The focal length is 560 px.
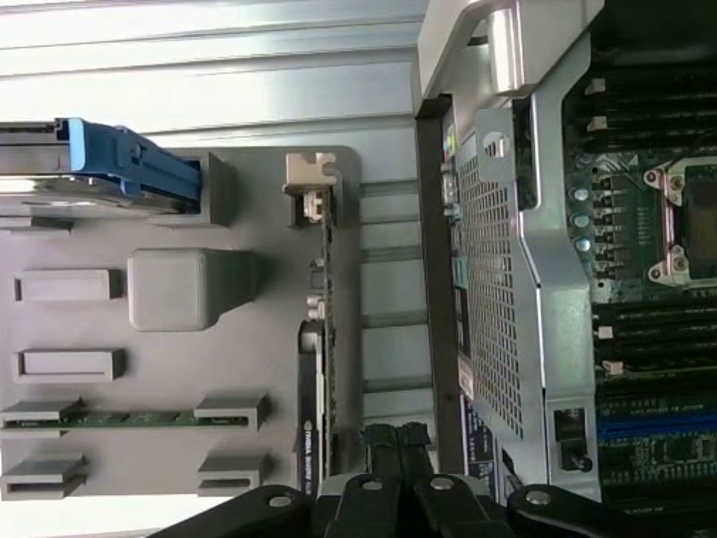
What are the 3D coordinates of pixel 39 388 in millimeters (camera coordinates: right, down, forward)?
(-190, 71, 334)

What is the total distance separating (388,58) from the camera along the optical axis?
1.096 feet

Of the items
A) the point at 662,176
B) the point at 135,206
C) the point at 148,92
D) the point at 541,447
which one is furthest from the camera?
the point at 148,92

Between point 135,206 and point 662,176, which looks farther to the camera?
point 662,176

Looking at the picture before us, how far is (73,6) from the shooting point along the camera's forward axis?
0.336m

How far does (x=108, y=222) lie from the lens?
0.333 m

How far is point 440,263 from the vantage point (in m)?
0.321

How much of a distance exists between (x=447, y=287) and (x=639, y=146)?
0.446 feet

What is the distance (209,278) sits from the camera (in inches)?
7.77

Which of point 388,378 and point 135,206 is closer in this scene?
point 135,206

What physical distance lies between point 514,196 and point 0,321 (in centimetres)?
30.8

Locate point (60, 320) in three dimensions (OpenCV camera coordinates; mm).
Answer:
(-177, 30, 334)

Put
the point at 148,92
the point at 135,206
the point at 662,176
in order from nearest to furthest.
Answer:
the point at 135,206, the point at 662,176, the point at 148,92

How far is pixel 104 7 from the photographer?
336mm

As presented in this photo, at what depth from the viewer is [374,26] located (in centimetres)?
33.3

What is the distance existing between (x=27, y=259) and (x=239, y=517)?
0.302m

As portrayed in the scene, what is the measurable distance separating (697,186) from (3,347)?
0.418 metres

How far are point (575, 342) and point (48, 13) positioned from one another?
1.142 feet

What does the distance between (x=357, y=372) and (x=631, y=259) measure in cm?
17.4

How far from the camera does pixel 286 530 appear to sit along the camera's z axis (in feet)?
0.306

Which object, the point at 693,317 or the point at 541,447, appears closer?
the point at 541,447

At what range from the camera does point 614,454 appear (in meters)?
0.323

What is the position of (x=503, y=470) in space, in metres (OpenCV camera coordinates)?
(0.082, 0.114, 0.311)
